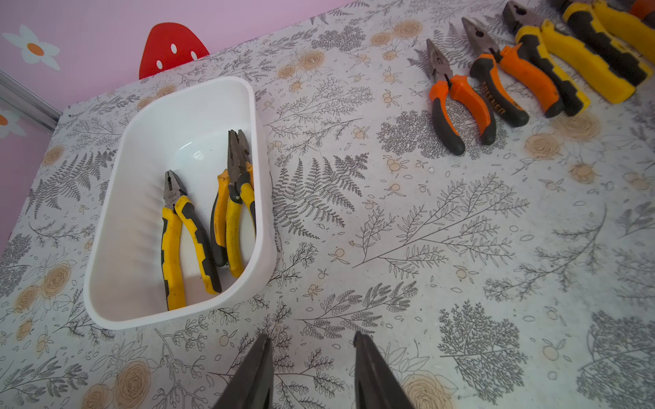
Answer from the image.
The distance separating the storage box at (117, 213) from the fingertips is 250 millimetres.
